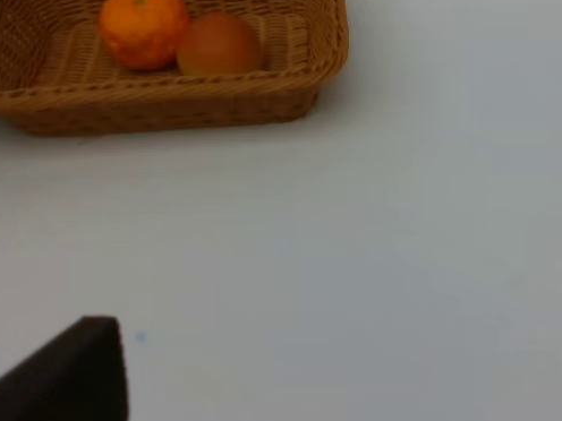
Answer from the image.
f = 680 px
lateral move to align with the tan basket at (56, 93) = 209 mm left.
the tan basket forward separation from the fingertips along the gripper's axis = 376 mm.
